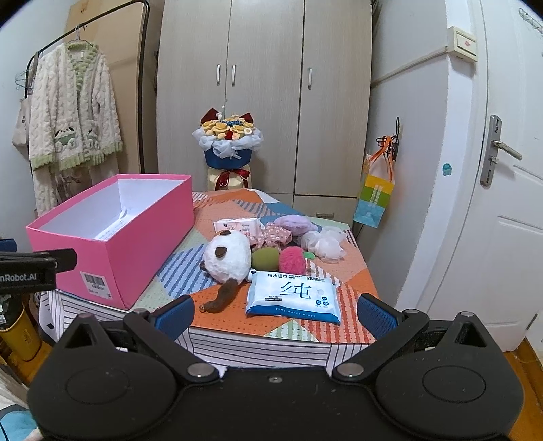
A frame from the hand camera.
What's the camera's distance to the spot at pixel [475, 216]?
24 inches
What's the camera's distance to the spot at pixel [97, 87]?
35 inches
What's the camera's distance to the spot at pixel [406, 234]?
31 inches
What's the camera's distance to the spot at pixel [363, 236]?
50 inches
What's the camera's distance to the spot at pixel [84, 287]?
11 inches
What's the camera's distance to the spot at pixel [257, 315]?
13 inches
